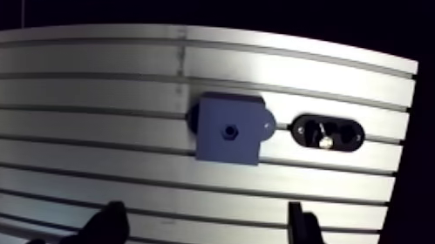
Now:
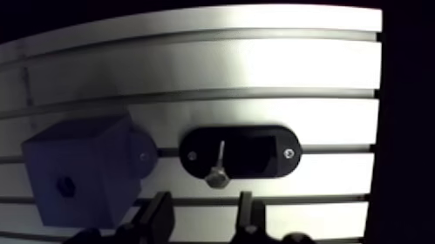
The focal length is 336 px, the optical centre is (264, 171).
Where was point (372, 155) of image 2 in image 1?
[401, 147]
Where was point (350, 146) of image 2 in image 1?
[390, 139]
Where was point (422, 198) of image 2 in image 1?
[401, 220]
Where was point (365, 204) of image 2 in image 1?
[393, 178]
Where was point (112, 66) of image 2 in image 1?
[257, 63]
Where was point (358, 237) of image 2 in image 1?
[386, 201]
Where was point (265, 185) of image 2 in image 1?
[338, 156]
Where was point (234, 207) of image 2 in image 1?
[316, 169]
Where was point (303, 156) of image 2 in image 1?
[364, 141]
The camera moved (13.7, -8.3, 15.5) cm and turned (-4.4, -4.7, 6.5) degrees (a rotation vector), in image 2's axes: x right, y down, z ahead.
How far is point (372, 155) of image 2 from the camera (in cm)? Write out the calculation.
Same point in image 1: (401, 147)
Lens distortion: too large to triangulate
Estimated depth: about 29.3 cm
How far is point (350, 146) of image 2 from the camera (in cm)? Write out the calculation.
Same point in image 1: (390, 139)
Lens distortion: too large to triangulate
Estimated depth: about 29.6 cm
